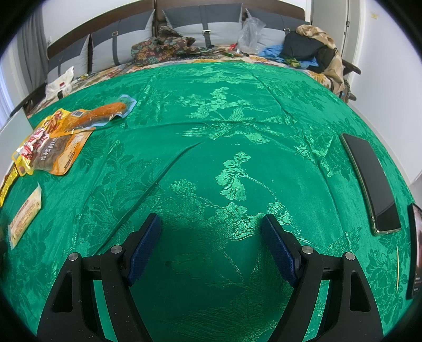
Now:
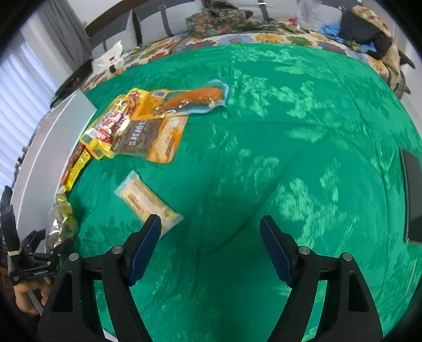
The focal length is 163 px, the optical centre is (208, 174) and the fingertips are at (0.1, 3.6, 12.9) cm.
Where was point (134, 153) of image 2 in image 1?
[44, 168]
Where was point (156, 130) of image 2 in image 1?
[64, 145]
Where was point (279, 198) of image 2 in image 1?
[156, 203]
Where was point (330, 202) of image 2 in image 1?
[233, 203]
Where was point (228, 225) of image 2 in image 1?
[99, 234]
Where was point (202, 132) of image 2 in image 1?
[98, 144]
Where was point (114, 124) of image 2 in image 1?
[36, 142]
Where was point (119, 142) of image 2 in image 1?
[36, 158]
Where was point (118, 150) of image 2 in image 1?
[33, 166]
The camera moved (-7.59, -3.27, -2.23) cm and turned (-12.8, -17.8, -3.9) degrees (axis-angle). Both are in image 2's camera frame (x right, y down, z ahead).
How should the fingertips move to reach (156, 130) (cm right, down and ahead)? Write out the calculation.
Same point in image 1: (64, 145)
Lens distortion: too large to triangulate
Depth by eye ≈ 24.0 cm
Right of the camera ≈ -8.2 cm
Down from the camera ≈ -7.0 cm
From the fingertips = (right, down, depth) - fingertips = (-8.2, -7.0, 24.0) - (0.1, 3.6, 12.9) = (-8.3, -10.6, 11.1) cm
Would closing now pinch that exact spot? no
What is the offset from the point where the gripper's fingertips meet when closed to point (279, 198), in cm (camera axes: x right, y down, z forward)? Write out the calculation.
Same point in image 1: (156, 203)
Lens distortion: too large to triangulate
Depth by eye ≈ 15.8 cm
Right of the camera ≈ 7.4 cm
Down from the camera ≈ 2.5 cm
From the fingertips = (right, down, depth) - fingertips = (7.4, 2.5, 15.8) - (0.1, 3.6, 12.9) = (7.3, -1.1, 2.9) cm
Would closing now pinch that exact spot? no
